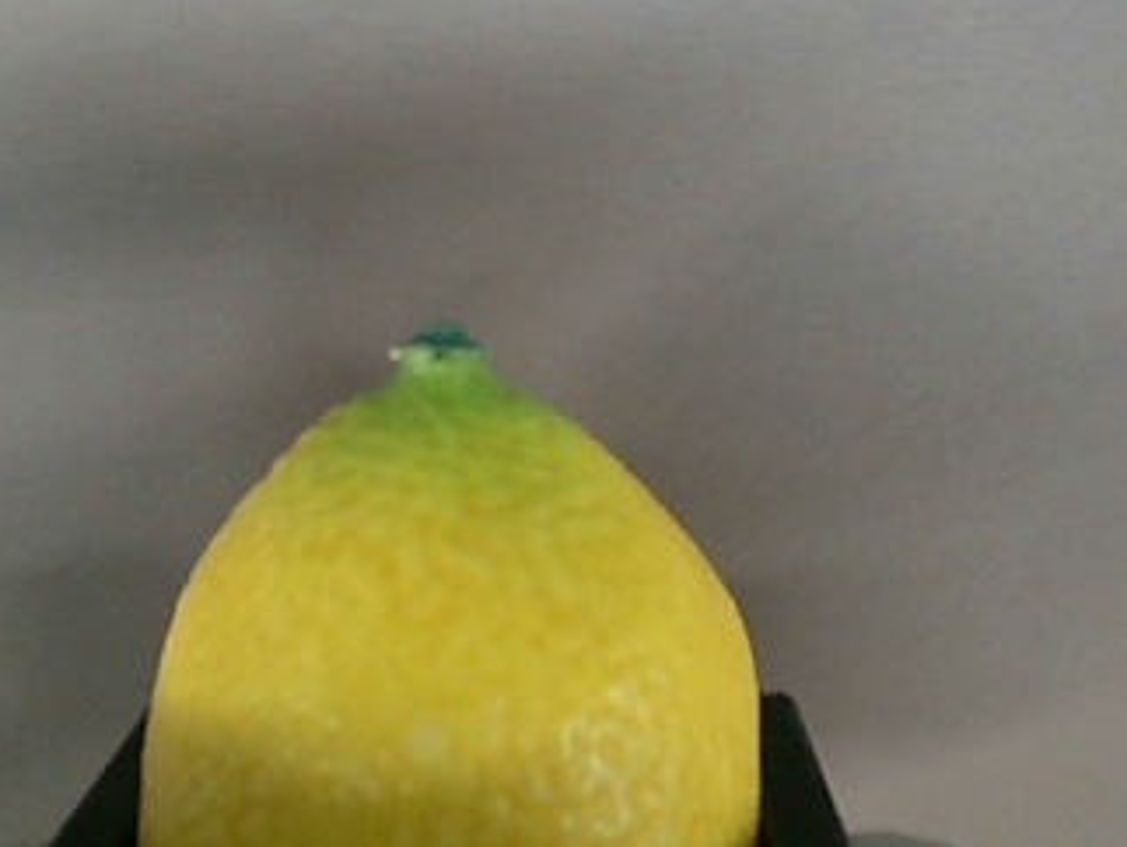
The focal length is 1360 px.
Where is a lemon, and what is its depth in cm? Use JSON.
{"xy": [449, 764], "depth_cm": 10.6}
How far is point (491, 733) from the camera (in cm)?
10.7
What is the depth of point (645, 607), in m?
0.120
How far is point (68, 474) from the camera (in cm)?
19.1
